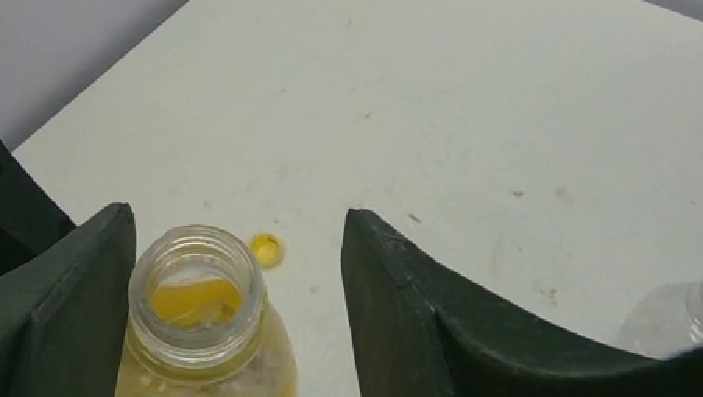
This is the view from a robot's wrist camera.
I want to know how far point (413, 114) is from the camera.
68.2 cm
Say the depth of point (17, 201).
19.4 cm
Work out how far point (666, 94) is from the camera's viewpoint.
67.4 cm
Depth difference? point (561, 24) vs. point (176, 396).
57.1 cm
